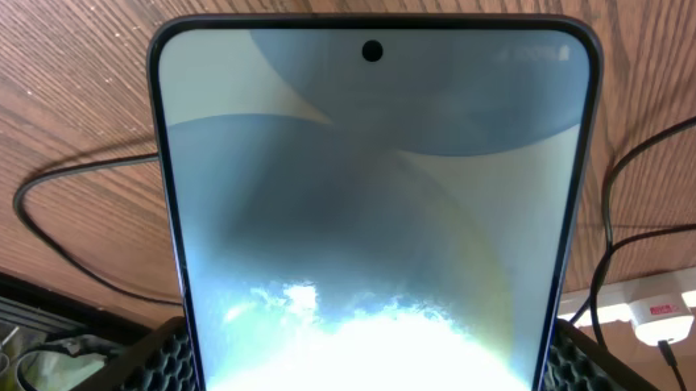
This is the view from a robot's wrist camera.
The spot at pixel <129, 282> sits 39.6 cm from the camera.
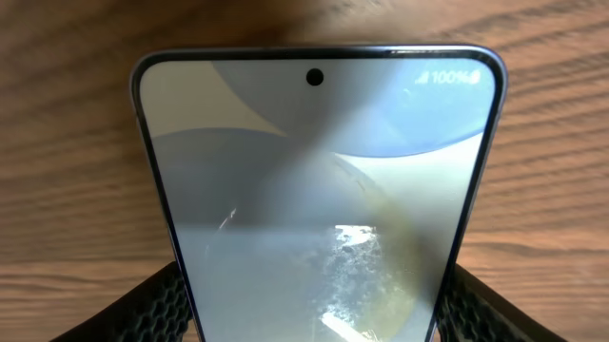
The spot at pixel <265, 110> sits 6.5 cm from the camera.
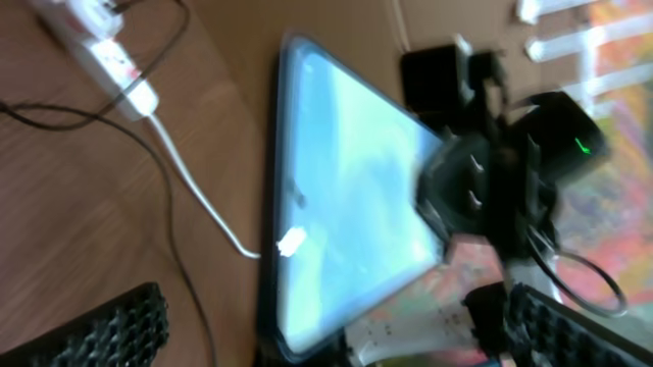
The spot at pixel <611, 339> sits 6.7 cm from the camera.
